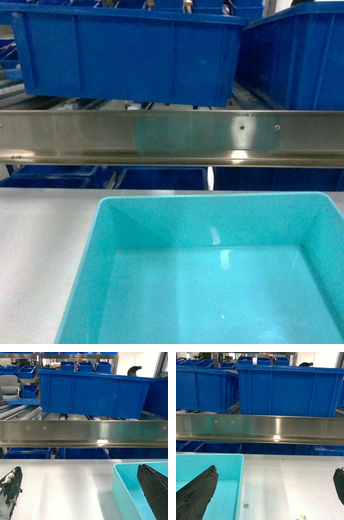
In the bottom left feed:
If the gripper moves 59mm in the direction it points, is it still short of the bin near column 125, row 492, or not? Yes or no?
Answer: Yes
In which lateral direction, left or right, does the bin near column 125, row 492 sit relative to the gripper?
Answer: Right
